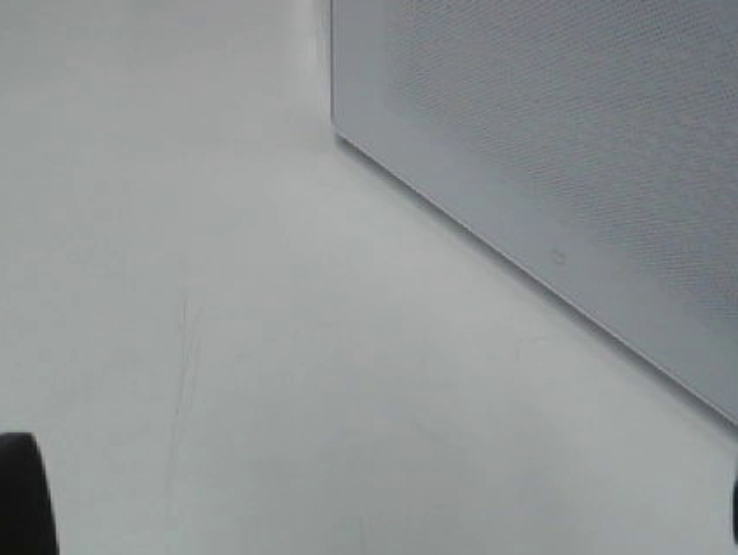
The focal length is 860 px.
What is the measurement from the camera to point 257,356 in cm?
45.2

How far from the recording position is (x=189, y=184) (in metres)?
0.53

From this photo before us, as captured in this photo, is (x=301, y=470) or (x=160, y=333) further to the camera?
(x=160, y=333)

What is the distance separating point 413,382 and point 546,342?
0.08 m

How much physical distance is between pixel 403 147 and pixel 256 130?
0.12 m

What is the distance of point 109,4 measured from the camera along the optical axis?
2.149 feet

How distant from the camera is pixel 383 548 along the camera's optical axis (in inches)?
15.25

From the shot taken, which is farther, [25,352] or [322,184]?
[322,184]

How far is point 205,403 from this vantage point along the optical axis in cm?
43.4

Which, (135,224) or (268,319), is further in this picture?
(135,224)

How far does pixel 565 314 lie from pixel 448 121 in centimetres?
12.4

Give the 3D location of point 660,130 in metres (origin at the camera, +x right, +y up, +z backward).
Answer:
(0.122, 0.061, -0.357)

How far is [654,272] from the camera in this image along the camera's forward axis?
0.40 m

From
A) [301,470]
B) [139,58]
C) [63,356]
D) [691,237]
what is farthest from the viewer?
[139,58]

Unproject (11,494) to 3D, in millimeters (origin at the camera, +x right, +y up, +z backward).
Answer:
(-45, -27, -110)

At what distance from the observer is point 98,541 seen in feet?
1.27

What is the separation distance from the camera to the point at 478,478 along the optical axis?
0.41 metres

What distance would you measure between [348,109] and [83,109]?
18.3 centimetres

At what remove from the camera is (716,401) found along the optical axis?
42.2cm

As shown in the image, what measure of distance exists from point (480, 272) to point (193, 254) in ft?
0.54

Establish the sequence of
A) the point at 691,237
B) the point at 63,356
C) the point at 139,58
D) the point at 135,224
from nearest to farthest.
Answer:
the point at 691,237
the point at 63,356
the point at 135,224
the point at 139,58

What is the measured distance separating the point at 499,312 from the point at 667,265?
0.10 metres

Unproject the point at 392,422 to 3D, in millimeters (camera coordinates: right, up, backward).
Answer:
(12, -72, -428)
